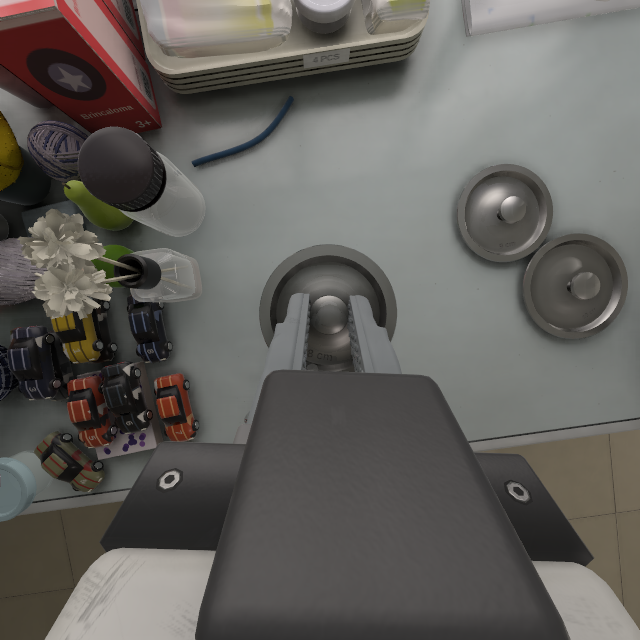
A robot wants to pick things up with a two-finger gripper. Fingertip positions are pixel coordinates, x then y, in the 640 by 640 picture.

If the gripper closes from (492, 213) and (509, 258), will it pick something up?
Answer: No

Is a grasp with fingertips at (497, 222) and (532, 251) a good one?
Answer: No

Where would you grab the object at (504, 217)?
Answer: [[494, 191], [513, 235]]

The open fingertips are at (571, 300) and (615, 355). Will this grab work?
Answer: No

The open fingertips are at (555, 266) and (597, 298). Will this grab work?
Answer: Yes

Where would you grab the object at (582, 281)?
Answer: [[573, 261], [574, 310]]

